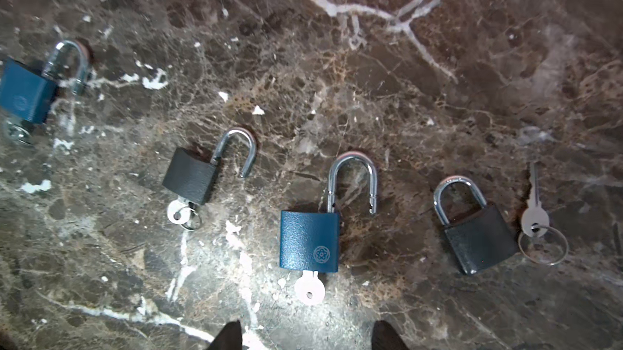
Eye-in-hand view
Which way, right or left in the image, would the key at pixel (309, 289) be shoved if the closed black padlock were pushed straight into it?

left

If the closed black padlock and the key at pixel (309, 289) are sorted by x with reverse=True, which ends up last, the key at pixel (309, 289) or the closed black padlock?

the key

